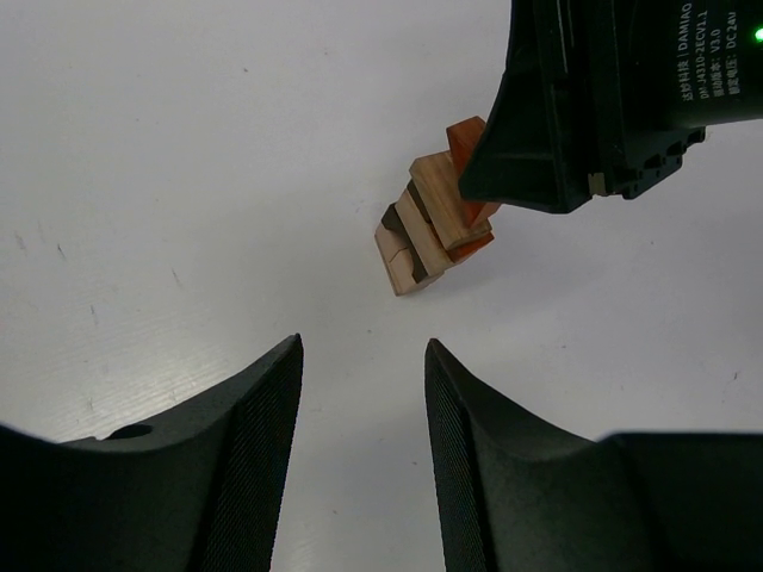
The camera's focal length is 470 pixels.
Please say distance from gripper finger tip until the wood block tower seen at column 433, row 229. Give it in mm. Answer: 176 mm.
